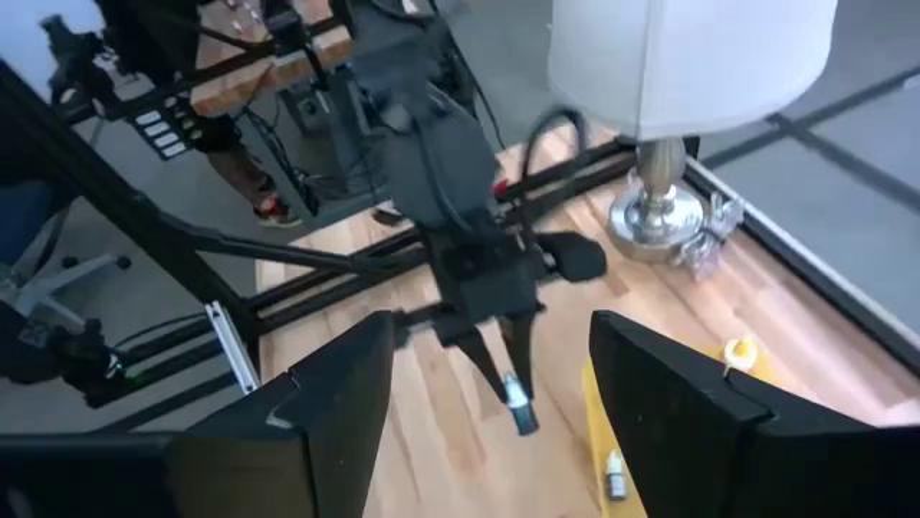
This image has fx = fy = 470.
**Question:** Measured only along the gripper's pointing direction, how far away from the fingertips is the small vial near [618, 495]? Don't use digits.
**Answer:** Twenty-six centimetres

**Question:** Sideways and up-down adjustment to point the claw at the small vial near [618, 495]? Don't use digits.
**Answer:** Right fifteen centimetres, down thirty-four centimetres

